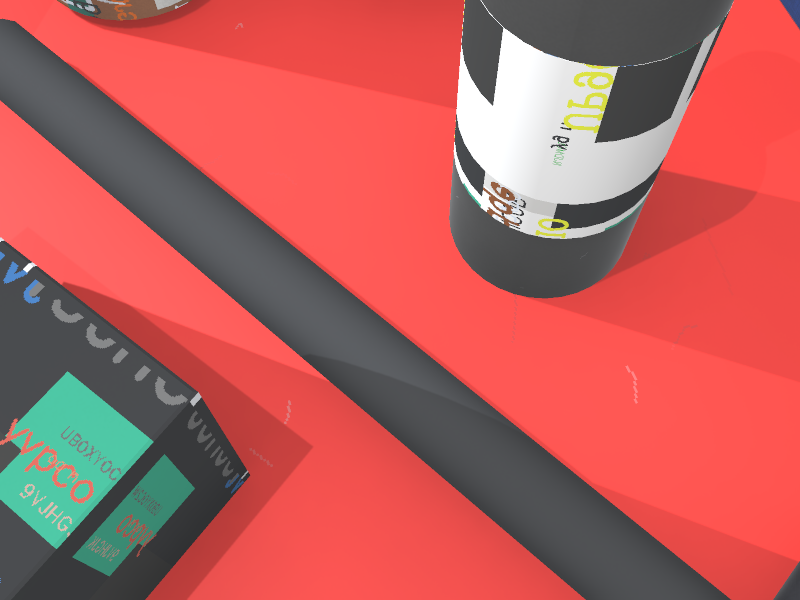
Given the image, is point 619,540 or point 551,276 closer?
point 619,540

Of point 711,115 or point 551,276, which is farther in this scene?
point 711,115

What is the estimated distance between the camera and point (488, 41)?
0.209 m

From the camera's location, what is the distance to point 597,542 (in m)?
0.242

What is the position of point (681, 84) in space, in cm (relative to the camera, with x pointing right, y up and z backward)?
(6.4, 4.9, -21.0)

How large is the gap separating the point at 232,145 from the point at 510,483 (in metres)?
0.156

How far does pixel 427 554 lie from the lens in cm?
26.6

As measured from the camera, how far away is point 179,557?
264 mm

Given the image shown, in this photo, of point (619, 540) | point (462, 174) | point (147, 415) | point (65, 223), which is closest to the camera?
point (147, 415)

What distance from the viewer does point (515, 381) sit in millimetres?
288

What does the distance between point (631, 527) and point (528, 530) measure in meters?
0.027

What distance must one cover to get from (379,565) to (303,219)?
116 mm

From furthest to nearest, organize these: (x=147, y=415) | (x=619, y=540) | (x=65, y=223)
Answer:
(x=65, y=223)
(x=619, y=540)
(x=147, y=415)

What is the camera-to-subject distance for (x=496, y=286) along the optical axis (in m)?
0.301

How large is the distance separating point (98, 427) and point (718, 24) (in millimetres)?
160

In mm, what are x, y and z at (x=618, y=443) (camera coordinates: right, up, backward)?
(65, -43, -279)

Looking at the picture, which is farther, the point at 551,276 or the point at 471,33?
the point at 551,276

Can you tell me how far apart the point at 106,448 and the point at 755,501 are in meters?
0.183

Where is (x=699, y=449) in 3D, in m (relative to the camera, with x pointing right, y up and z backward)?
(0.089, -0.045, -0.278)

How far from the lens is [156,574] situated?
10.09 inches

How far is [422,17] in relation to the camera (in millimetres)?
349

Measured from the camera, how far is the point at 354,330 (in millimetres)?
268

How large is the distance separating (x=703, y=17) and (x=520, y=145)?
55mm
